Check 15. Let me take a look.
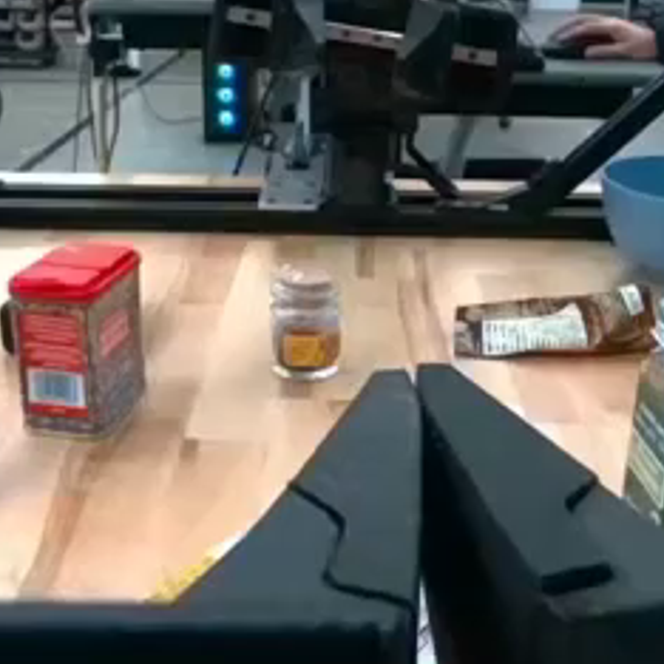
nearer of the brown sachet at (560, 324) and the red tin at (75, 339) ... red tin
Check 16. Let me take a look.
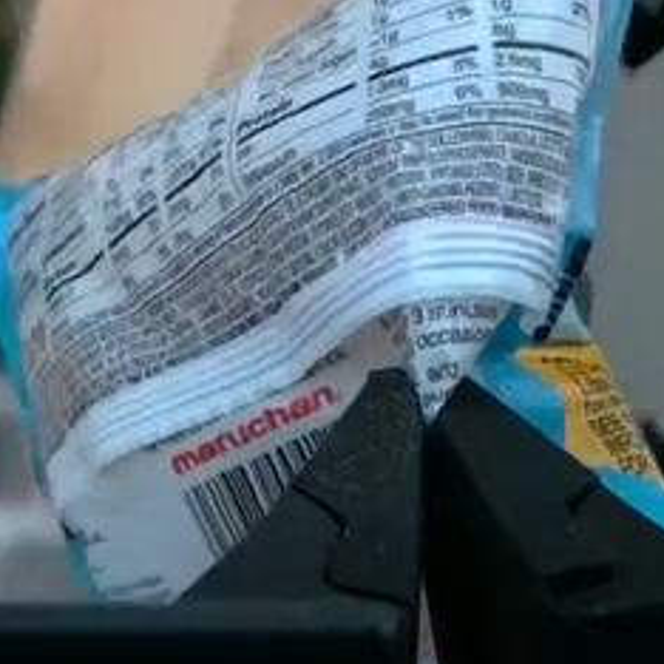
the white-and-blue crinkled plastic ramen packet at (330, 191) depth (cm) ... 12.0
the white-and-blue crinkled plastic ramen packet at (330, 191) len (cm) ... 10.0
